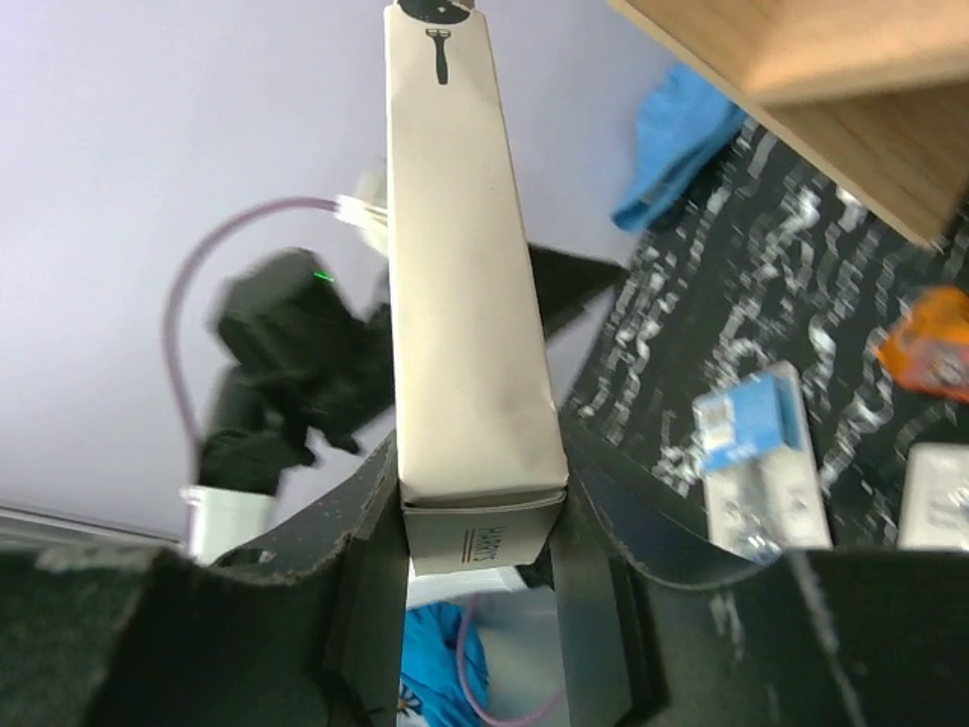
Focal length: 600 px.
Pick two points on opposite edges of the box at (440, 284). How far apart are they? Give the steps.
Real size: about 3.1 cm
Edge pixels: (391, 290), (530, 275)
Apparent size = sqrt((530 - 391)^2 + (290 - 275)^2) = 140 px
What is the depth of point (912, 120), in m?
0.394
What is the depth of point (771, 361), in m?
0.525
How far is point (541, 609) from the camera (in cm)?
68.4
